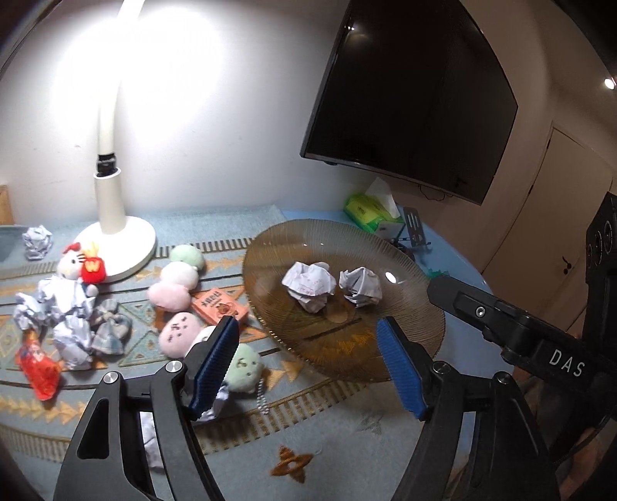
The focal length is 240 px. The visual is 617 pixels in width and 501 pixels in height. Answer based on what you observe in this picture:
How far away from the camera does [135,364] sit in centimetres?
17.8

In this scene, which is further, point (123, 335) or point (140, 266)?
point (140, 266)

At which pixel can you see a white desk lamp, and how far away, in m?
(116, 238), 0.277 m

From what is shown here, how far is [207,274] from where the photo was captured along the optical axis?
311mm

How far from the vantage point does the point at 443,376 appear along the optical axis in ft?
0.216

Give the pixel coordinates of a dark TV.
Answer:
(409,96)

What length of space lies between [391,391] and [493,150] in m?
0.891

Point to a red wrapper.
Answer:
[39,370]

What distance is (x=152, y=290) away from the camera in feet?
0.757

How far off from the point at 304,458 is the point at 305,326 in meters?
0.162

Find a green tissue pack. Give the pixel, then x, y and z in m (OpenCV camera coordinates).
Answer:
(368, 211), at (0.148, -0.109, 0.538)

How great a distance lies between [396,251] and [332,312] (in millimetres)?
146

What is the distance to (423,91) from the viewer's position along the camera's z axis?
13.38 inches

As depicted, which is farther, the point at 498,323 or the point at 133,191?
the point at 133,191

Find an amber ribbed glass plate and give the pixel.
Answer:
(408, 328)

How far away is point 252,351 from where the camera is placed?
0.216 m

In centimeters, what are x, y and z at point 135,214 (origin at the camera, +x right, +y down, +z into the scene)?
(-31.2, -7.9, 35.0)

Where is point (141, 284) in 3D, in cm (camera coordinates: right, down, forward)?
(-21.6, 3.5, 25.6)

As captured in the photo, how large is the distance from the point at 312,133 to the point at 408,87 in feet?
0.722

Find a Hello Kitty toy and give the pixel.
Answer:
(76, 266)

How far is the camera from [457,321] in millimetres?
383

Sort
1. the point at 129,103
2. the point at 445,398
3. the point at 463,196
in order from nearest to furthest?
1. the point at 445,398
2. the point at 129,103
3. the point at 463,196

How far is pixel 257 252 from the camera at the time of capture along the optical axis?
0.286 metres
